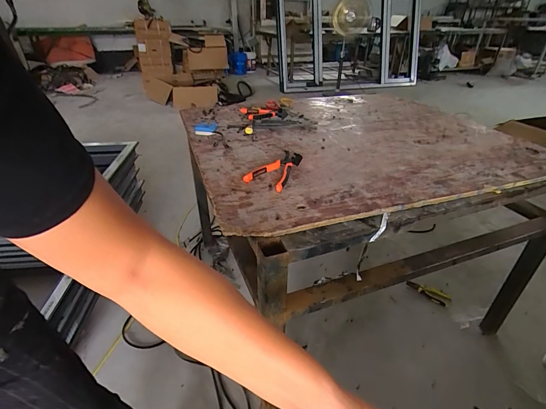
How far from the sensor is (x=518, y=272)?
1.086 m

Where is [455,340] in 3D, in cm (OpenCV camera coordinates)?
(71.3, 53.4, 120.2)

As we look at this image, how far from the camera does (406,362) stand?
3.865 ft

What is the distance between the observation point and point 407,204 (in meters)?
0.666

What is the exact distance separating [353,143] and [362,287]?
462 mm

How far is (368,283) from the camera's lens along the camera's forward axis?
71.3 cm

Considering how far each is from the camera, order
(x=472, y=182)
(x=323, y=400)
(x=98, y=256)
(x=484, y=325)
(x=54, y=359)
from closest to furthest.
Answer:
1. (x=98, y=256)
2. (x=323, y=400)
3. (x=54, y=359)
4. (x=472, y=182)
5. (x=484, y=325)

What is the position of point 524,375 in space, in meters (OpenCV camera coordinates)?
(0.857, 0.584, 1.049)

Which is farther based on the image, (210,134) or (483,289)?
(483,289)

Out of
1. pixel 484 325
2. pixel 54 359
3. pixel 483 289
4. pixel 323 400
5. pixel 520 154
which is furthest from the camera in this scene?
pixel 483 289

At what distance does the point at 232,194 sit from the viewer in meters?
0.682

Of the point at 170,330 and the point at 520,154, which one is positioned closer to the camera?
the point at 170,330

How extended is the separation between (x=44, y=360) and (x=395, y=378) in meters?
1.162

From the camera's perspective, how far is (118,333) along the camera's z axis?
1234mm

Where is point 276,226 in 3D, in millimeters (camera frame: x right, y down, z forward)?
(7, 42, 594)

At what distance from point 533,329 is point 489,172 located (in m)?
0.962

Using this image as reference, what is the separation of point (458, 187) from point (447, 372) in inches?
31.58

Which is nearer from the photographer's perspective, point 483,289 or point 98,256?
point 98,256

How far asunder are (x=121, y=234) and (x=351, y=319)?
1.229m

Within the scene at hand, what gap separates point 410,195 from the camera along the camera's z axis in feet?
2.264

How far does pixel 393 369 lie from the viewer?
118.9cm

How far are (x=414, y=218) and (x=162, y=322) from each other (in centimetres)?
54.6

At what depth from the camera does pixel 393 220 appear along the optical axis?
2.105 feet
